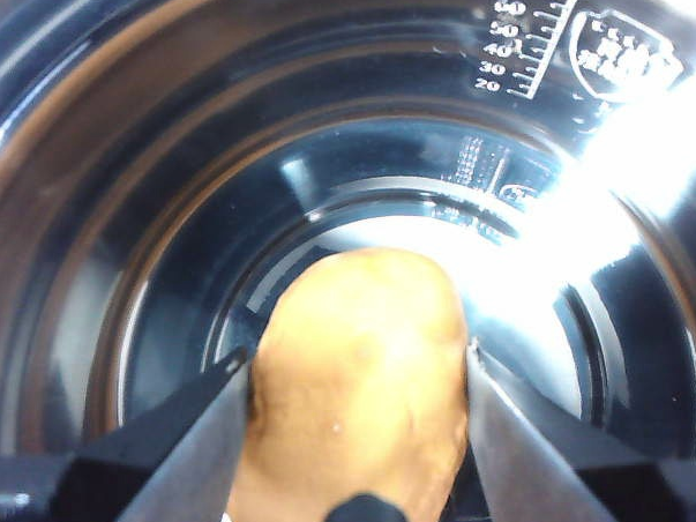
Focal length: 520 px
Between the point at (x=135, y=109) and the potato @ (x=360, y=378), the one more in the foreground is the potato @ (x=360, y=378).
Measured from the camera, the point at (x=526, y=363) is 194 millimeters away.
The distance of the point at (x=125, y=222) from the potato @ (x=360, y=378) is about 96 millimeters.
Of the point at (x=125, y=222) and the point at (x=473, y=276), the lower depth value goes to the point at (x=125, y=222).
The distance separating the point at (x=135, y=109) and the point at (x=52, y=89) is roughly 23 millimeters.
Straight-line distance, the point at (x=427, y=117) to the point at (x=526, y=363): 98 millimeters.
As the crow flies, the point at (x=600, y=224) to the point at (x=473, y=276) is 53 millimeters.
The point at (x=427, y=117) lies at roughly 177 millimeters from the camera.
